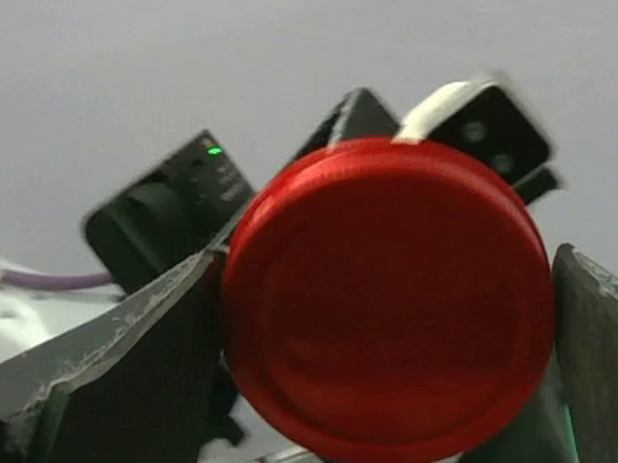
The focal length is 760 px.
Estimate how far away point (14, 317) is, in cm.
34.3
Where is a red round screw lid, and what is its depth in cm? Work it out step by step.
Location: (390, 318)
Endpoints: (224, 303), (552, 303)
Span in pixels = 552 − 224 = 328 px
Physical span ≈ 6.0 cm
Distance = focal length × physical span / span in pixels = 760 × 6.0 / 328 = 13.9 cm
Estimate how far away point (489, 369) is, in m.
0.138
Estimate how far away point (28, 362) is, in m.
0.091
